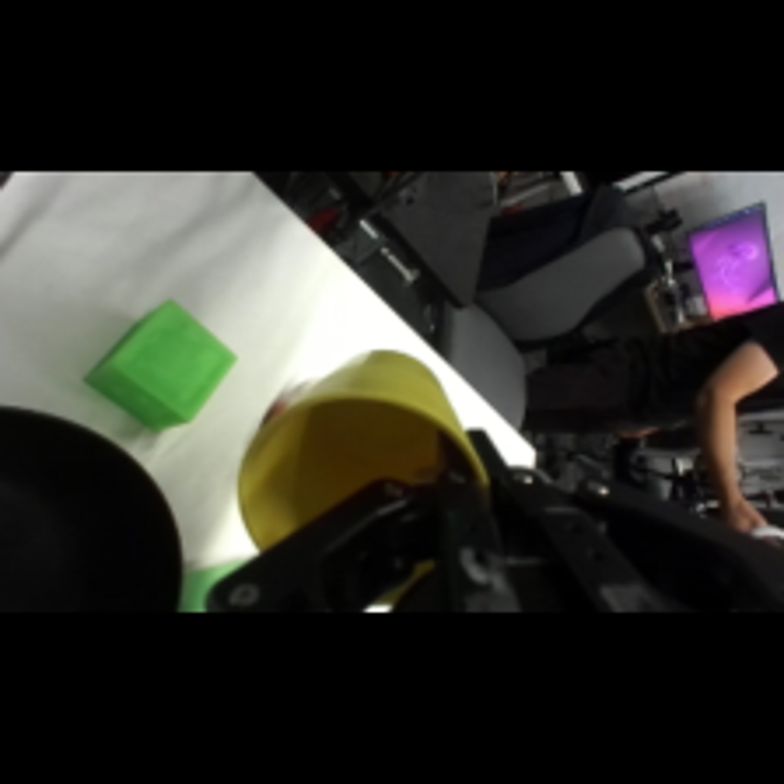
<question>Determine the physical width of the green cube at (x=162, y=365).</question>
<answer>About 2.9 inches.</answer>
<question>checking depth order, the yellow cup at (x=358, y=446) or the black bowl at (x=71, y=516) nearer the camera?</question>
<answer>That's the yellow cup.</answer>
